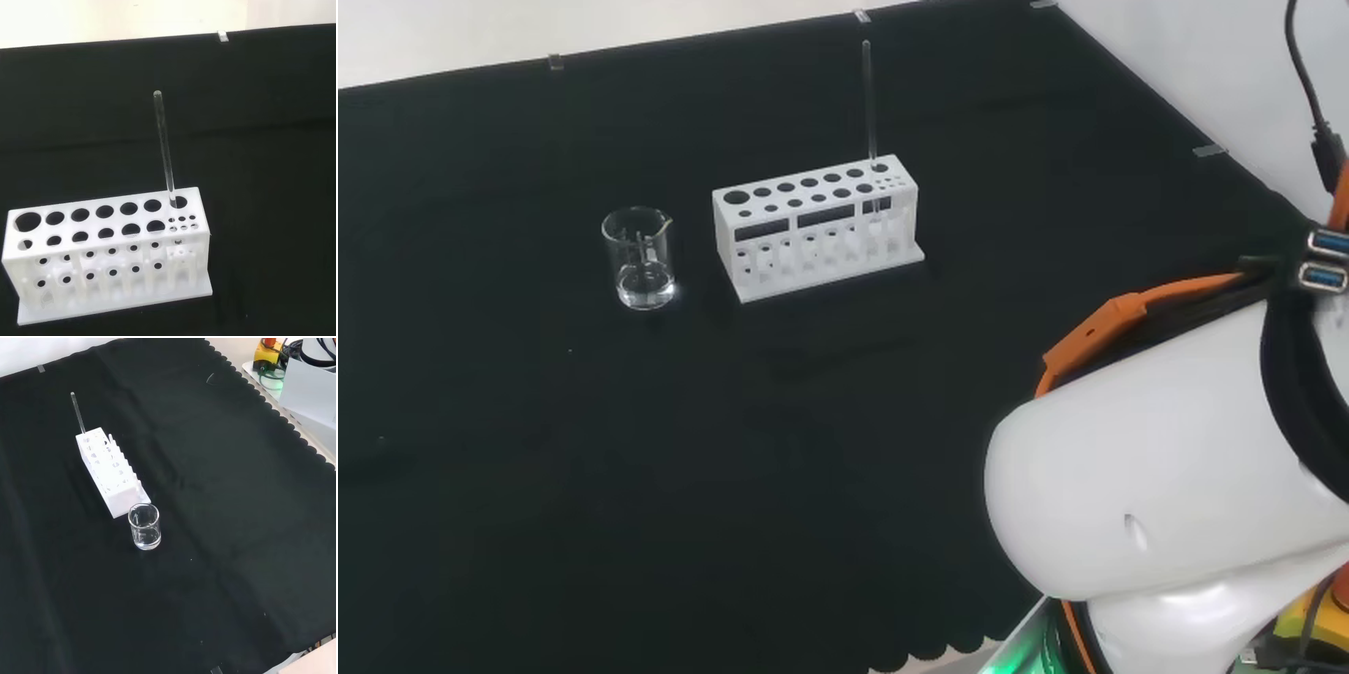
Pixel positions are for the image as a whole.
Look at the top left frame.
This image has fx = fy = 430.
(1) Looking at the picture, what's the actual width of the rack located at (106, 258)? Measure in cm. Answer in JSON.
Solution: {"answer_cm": 13}
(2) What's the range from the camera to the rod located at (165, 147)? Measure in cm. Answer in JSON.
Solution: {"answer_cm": 46}
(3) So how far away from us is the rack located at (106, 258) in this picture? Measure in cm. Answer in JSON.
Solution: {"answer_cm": 51}
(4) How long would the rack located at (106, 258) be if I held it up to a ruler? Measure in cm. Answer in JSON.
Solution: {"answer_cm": 23}
